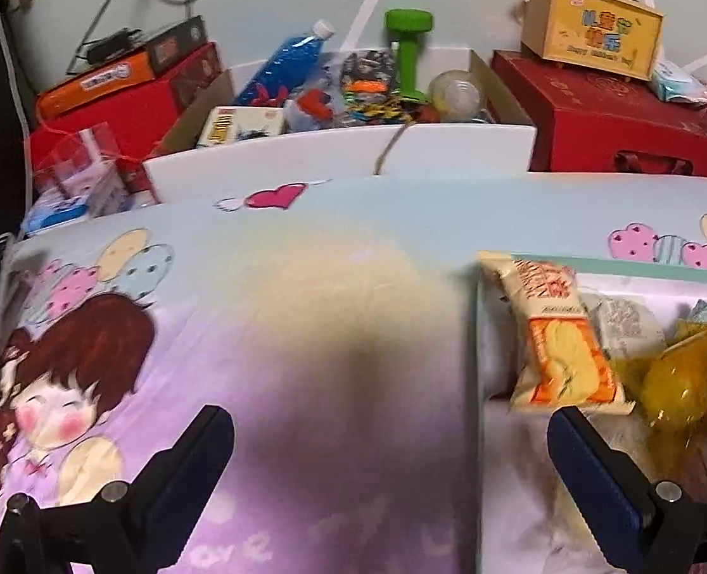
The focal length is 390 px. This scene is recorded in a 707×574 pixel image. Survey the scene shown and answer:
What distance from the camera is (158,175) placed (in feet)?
1.241

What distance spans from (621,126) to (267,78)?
490 mm

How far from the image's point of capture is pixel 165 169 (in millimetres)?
373

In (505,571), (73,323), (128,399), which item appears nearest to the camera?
(505,571)

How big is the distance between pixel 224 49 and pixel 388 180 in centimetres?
44.4

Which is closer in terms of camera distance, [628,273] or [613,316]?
[613,316]

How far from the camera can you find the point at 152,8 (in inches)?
18.64

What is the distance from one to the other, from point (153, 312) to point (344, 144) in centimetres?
22.7

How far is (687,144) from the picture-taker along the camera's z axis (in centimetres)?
35.1

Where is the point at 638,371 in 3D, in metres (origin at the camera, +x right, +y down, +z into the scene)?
(0.141, 0.042, 0.152)

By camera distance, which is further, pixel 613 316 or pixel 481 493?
pixel 613 316

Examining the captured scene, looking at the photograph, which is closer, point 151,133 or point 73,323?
point 73,323

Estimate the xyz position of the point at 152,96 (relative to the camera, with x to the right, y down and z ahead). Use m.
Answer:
(-0.267, -0.249, 0.418)

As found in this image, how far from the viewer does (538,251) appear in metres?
0.280

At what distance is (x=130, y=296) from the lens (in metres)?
0.289

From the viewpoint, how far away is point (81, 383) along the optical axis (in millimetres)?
235

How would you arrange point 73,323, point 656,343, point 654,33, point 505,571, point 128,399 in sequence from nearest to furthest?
point 505,571, point 656,343, point 128,399, point 73,323, point 654,33

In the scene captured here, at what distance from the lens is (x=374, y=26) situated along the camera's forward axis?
52.2cm

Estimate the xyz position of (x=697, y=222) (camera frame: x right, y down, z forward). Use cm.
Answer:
(34.8, -7.1, 27.8)

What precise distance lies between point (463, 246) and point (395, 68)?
374 millimetres

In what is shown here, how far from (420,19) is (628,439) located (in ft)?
1.839

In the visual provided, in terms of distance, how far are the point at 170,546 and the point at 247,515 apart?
131 mm

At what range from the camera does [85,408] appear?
222mm
